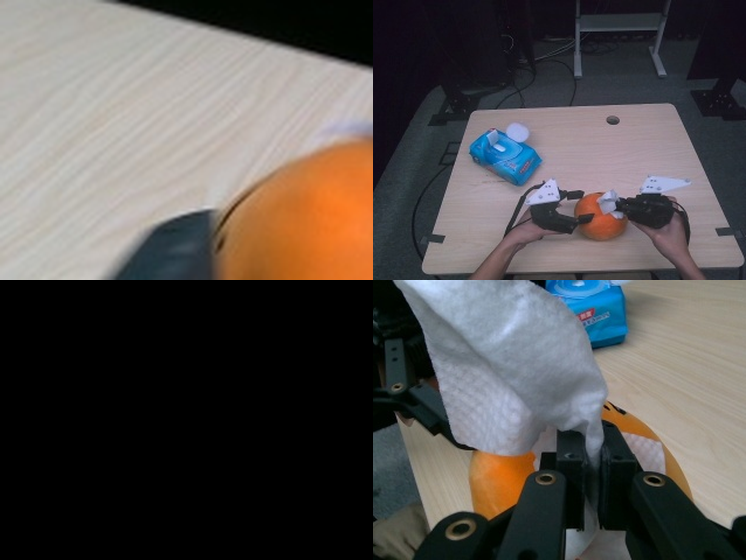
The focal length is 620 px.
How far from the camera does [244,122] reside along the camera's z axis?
391 mm

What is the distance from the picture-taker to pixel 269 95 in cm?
42.7

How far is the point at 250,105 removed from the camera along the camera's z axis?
41.2 cm

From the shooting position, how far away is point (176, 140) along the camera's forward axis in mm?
371

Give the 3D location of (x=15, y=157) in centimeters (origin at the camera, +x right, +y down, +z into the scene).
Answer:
(-8.6, 1.0, 35.4)

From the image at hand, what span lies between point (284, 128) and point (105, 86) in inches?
4.75

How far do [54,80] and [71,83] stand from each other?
11 millimetres

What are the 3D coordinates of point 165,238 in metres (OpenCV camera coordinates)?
(-0.003, 0.014, 0.090)

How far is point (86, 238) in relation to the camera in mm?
292

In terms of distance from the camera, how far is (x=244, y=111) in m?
0.404

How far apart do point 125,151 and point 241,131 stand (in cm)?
7.0

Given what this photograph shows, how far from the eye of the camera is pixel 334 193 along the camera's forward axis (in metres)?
0.091

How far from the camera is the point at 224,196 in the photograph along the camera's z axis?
32.2 cm

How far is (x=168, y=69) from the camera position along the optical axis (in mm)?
457

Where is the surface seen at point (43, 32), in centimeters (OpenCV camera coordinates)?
(-10.0, -7.8, 50.7)

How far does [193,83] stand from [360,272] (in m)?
0.362
